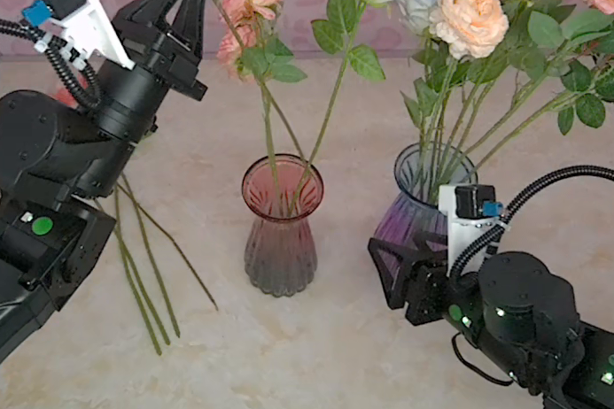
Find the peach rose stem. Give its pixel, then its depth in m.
(470, 22), 0.666 m
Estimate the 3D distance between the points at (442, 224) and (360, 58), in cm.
20.3
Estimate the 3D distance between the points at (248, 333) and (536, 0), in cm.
55.7
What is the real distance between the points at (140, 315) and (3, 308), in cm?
47.0
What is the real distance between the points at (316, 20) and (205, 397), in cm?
49.8
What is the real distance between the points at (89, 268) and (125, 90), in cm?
14.2
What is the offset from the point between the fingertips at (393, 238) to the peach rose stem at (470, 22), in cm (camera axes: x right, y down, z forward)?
6.1, -23.2, -8.0
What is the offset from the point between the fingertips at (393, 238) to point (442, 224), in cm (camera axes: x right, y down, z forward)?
2.9, -3.1, -9.0
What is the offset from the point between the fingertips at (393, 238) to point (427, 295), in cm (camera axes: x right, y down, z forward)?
1.2, 3.6, -10.0
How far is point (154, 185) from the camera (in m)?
1.055
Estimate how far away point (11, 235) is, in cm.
49.7
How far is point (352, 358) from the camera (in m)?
0.877
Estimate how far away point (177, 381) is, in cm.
86.4
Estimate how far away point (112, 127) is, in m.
0.511
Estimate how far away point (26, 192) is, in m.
0.444
